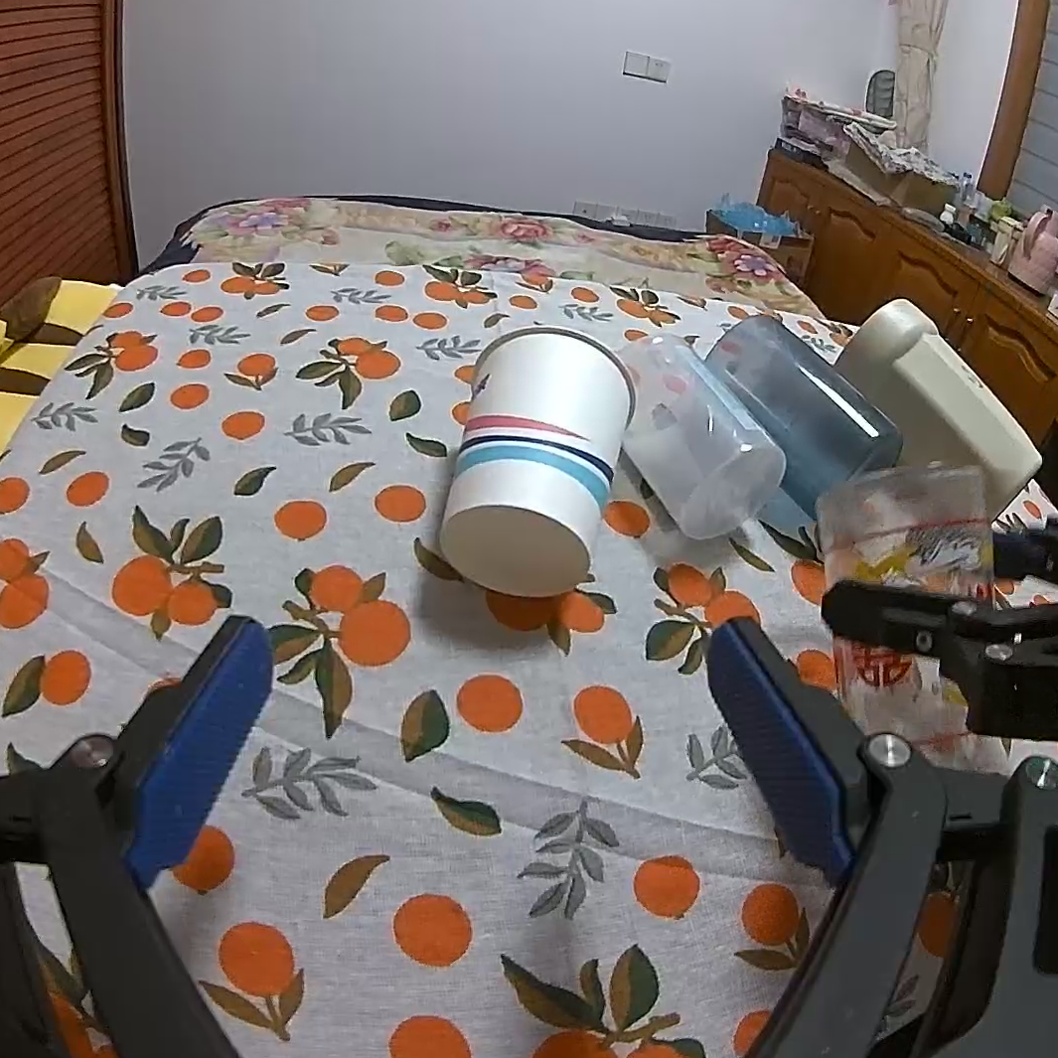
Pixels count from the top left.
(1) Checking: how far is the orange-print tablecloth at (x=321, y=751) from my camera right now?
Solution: 16.3 cm
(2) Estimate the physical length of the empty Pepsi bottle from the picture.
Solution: not in this picture
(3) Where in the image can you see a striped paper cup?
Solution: (x=533, y=463)
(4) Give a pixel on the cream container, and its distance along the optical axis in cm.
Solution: (x=942, y=414), 27.1 cm
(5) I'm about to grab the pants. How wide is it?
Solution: not visible
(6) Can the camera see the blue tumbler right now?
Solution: yes
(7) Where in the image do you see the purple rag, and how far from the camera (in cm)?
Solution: not in frame
